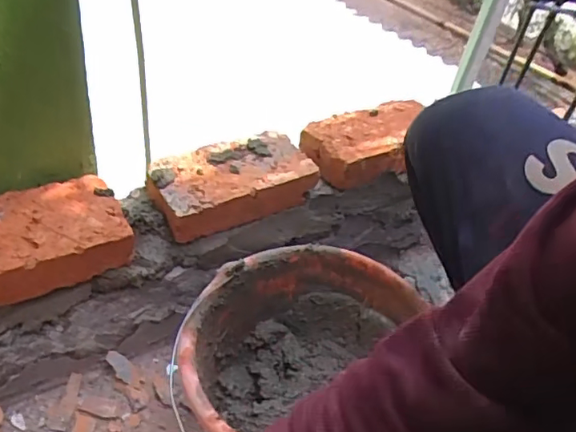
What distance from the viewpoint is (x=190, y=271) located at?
0.616 metres

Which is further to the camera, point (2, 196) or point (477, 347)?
point (2, 196)

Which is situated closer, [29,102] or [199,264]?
[29,102]

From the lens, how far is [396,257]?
0.819m

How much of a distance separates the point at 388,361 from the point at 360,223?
44.6 cm

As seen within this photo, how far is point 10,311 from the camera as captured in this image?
51.7cm

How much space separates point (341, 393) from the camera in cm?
32.1

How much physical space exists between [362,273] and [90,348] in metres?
0.305

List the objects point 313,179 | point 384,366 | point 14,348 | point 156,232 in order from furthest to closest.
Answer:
point 313,179, point 156,232, point 14,348, point 384,366

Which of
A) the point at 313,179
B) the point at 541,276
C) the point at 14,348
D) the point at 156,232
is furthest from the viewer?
the point at 313,179

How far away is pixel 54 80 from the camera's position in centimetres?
54.1

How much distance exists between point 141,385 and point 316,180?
31.5 cm

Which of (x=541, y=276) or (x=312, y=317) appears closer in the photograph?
(x=541, y=276)

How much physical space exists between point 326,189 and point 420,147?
231 mm

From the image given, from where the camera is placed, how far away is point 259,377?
0.586 m

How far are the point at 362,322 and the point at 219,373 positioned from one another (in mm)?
164

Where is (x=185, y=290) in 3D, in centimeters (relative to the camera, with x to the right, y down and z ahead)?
(-11.7, 8.5, 62.2)

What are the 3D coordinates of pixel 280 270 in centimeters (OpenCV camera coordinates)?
(-0.8, 5.8, 58.2)

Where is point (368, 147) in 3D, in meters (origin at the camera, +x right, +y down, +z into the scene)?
(0.101, -0.085, 0.714)

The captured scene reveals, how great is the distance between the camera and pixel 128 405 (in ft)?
1.907

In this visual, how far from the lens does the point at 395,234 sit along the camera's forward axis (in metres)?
0.803

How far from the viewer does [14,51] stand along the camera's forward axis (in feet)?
1.636

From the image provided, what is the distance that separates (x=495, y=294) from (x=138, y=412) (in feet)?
1.426
